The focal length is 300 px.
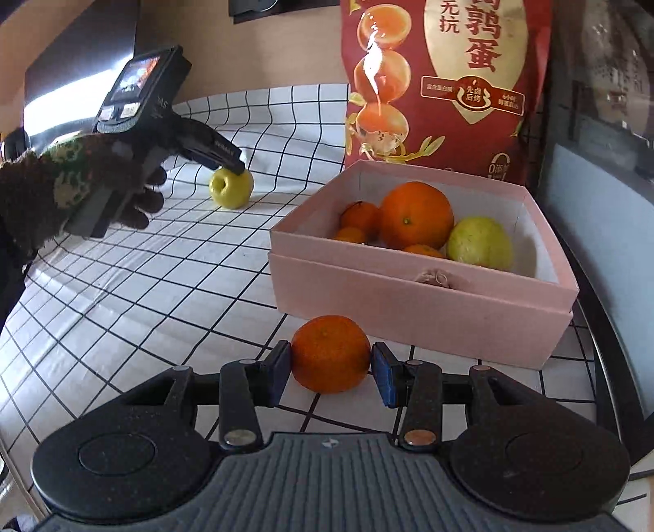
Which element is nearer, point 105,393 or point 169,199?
point 105,393

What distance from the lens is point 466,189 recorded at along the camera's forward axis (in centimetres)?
30.0

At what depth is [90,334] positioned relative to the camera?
204 millimetres

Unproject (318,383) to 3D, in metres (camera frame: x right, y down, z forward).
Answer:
(-0.006, 0.052, 0.144)

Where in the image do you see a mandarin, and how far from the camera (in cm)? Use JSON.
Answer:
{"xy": [330, 354], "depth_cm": 13.6}

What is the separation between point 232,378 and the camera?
0.277 feet

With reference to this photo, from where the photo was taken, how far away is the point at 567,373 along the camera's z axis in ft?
0.520

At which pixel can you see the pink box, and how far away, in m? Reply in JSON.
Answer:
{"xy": [425, 303], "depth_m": 0.172}

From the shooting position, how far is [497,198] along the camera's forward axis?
290 millimetres

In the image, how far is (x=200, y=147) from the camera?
25.4 centimetres

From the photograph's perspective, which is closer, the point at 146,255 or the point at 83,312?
the point at 83,312

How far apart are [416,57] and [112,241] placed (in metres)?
0.453

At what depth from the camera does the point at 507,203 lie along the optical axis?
0.942 ft

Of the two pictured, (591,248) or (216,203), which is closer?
(591,248)

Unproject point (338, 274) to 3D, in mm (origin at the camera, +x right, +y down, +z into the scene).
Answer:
(5, -1, 185)

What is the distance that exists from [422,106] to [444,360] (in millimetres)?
270

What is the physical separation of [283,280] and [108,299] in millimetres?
192

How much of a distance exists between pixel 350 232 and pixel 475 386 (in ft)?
0.699

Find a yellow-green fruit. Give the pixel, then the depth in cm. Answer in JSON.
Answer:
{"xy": [480, 244], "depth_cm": 20.9}

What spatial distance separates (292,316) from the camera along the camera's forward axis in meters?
0.223
